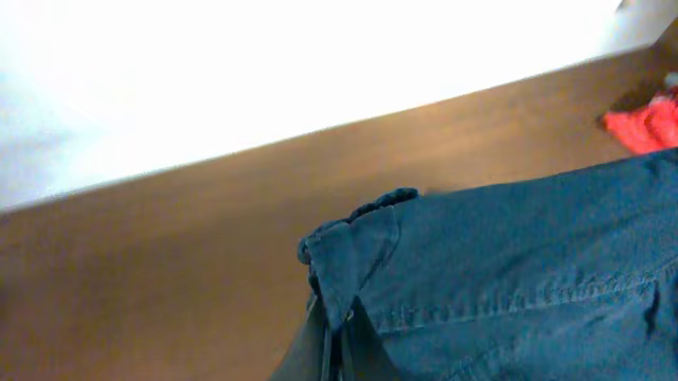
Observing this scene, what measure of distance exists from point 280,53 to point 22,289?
55.8cm

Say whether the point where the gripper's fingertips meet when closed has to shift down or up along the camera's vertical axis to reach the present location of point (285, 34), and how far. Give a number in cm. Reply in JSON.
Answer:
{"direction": "up", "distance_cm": 27.2}

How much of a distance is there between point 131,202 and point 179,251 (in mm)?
151

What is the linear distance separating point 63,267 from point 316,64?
21.30 inches

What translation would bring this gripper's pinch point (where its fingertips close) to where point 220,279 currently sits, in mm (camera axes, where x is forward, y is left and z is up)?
(450, 188, -107)

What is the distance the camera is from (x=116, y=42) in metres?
0.455

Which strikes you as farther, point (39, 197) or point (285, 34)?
point (39, 197)

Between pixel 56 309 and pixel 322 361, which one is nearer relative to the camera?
pixel 322 361

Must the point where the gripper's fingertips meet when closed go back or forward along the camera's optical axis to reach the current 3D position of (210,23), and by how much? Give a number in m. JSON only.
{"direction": "forward", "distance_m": 0.378}

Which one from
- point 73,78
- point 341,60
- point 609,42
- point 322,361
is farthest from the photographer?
point 609,42

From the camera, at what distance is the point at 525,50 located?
0.716 metres

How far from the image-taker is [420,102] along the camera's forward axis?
2.445ft

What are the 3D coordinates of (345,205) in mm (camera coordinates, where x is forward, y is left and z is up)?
(615, -10, -26)

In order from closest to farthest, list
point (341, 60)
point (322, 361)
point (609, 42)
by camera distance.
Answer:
point (322, 361) → point (341, 60) → point (609, 42)

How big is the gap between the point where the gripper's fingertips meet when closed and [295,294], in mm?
456

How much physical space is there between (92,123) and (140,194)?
5.97 inches

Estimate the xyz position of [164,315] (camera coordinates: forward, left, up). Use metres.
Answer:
(0.516, 0.265, -0.189)

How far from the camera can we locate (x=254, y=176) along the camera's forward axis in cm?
65.7

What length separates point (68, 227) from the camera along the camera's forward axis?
605 millimetres

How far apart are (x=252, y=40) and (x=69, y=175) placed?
1.362 feet

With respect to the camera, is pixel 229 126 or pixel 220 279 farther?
pixel 229 126

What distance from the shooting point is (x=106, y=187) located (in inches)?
25.58

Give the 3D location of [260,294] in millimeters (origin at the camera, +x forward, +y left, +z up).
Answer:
(530, 123, -160)

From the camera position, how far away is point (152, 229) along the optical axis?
598mm

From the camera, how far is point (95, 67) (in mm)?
472

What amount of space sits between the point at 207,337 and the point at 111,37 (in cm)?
43.2

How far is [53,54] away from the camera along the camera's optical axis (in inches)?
17.46
